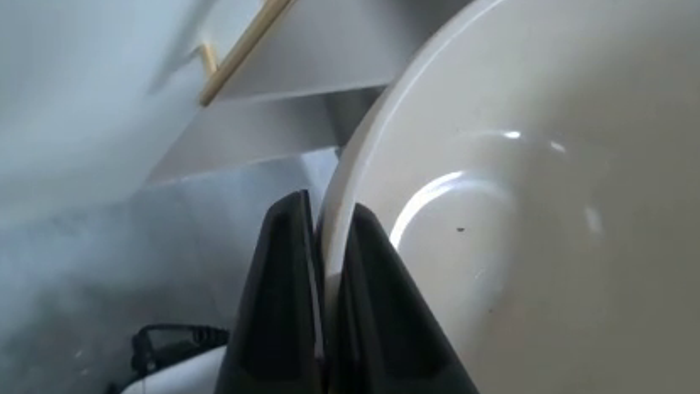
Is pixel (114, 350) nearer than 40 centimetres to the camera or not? no
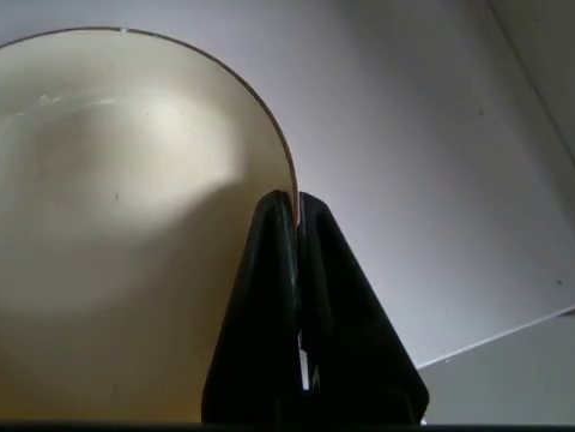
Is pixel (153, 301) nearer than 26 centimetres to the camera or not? yes
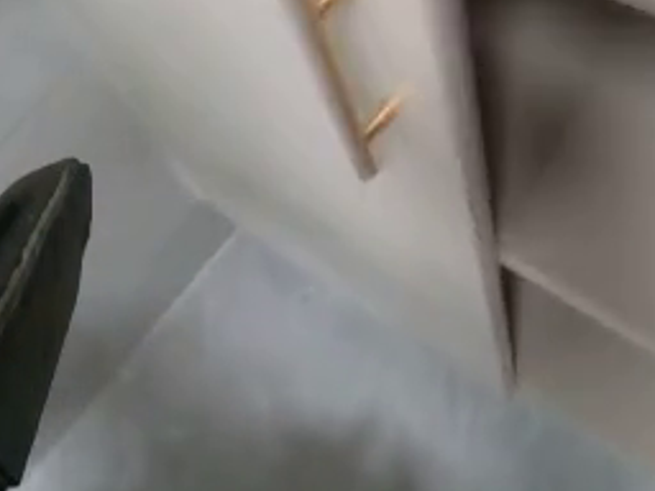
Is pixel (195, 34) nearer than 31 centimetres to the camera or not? no
